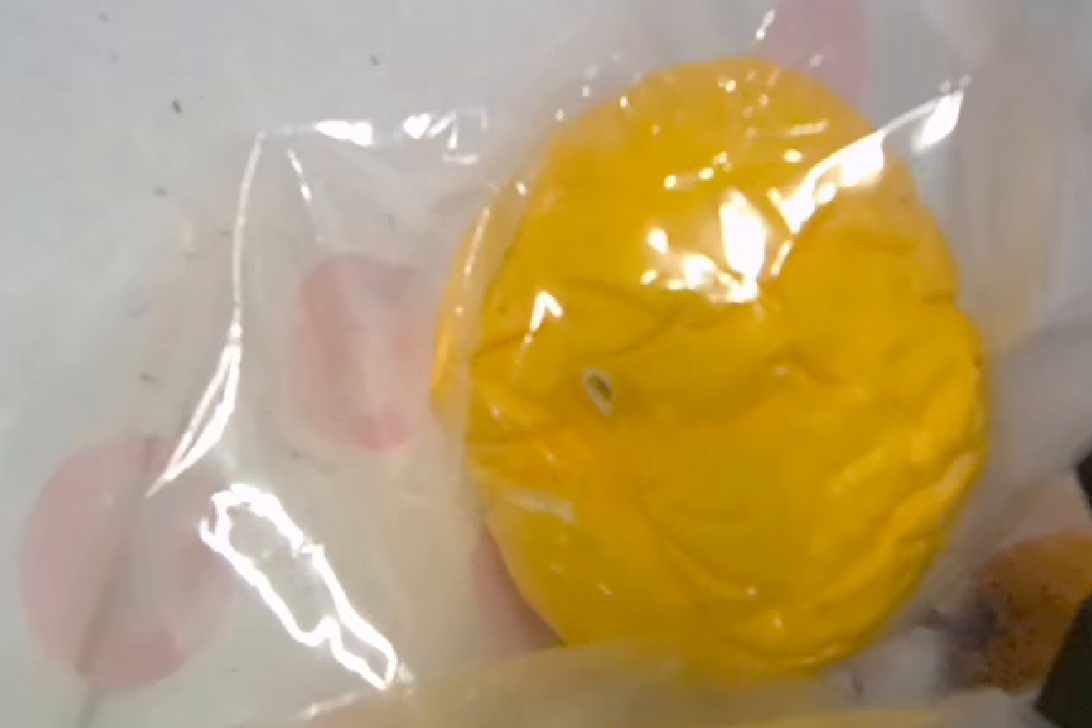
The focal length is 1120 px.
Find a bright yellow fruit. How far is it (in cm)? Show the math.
Pixel: (719, 387)
Endpoints: (625, 93), (808, 668)
Apparent span = √((808 − 625)² + (668 − 93)²) = 603 px
Real span ≈ 6.9 cm
Depth = focal length × real span / apparent span = 1120 × 6.9 / 603 = 12.8 cm
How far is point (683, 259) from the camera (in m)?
0.129
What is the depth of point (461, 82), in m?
0.173
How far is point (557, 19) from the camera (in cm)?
18.6
